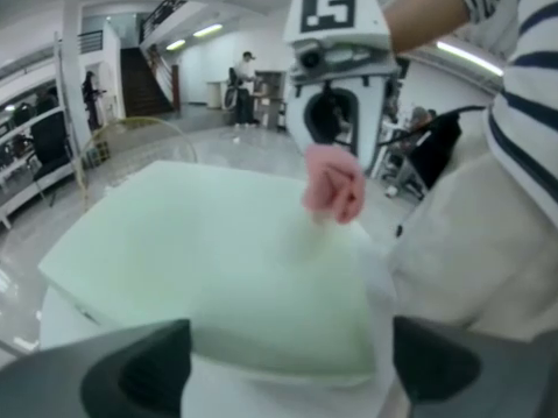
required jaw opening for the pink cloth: 41 mm
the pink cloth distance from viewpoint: 130 mm
